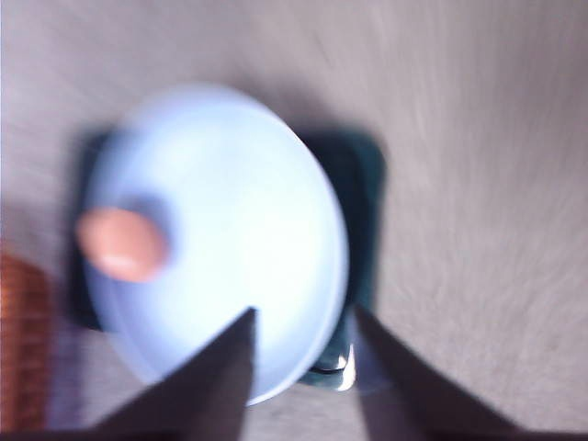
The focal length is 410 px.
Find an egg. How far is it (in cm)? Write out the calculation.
Position in the image: (121, 243)
Endpoints: (113, 277), (127, 211)
Apparent span = sqrt((127 - 113)**2 + (277 - 211)**2) = 67 px
Real span ~ 4.6 cm
Depth = focal length * real span / apparent span = 410 * 4.6 / 67 = 28.1 cm
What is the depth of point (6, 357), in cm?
32.2
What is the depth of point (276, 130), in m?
0.221
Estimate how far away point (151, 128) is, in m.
0.272
